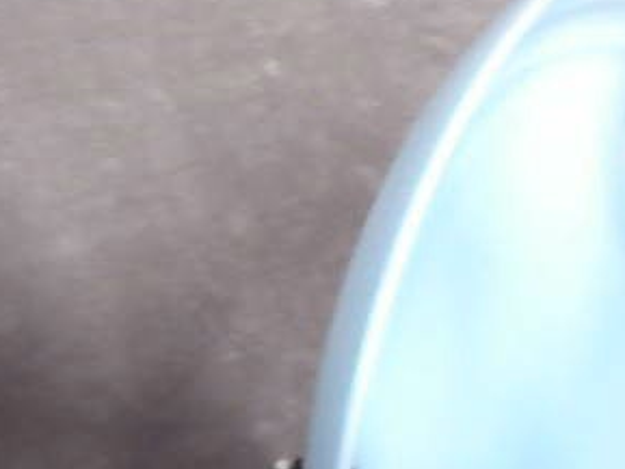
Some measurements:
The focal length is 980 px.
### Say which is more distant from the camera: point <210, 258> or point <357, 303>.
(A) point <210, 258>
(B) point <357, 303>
A

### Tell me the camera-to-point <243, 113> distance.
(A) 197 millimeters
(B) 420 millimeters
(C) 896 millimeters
B

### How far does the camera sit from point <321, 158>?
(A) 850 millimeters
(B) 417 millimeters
B

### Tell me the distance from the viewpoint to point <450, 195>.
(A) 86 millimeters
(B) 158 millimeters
B

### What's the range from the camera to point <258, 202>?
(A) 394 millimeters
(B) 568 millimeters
A

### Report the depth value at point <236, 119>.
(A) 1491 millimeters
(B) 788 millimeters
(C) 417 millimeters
C

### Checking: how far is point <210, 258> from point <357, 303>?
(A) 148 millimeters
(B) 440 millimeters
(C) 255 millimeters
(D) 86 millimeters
C

